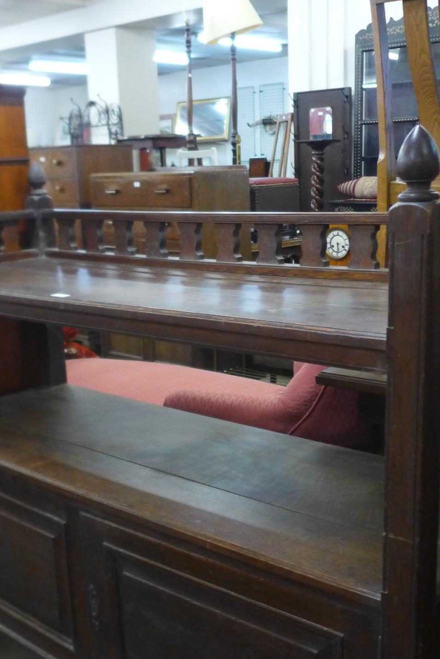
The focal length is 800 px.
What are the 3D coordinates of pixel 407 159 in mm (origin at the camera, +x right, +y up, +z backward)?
(249, 224, -1100)

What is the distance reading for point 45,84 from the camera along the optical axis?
16.3 metres

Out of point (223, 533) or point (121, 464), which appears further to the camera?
point (121, 464)

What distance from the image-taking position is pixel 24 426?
7.24ft

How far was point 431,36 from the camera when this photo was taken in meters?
5.85

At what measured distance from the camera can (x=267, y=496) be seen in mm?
1641

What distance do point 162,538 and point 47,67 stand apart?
13403 mm

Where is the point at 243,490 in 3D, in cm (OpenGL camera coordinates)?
(5, -35, -168)

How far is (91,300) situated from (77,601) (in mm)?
714

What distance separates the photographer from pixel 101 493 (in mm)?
1681

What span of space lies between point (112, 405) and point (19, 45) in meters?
8.08

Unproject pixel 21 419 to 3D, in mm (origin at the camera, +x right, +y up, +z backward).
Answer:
(-576, -261, -2283)

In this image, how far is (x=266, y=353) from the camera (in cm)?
131

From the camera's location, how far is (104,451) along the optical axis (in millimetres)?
1962

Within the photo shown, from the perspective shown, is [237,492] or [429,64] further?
[429,64]

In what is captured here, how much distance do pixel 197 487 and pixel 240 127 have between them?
1144 cm

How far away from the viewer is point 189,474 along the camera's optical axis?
1.79 meters

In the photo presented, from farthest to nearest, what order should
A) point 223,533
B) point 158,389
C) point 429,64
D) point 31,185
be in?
1. point 158,389
2. point 31,185
3. point 429,64
4. point 223,533

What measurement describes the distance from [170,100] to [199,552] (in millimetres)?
14868

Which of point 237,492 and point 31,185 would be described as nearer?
point 237,492

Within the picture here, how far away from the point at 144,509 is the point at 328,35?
18.2 feet

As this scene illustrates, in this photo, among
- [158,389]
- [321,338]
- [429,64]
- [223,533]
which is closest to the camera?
[321,338]

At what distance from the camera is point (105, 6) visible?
8067mm
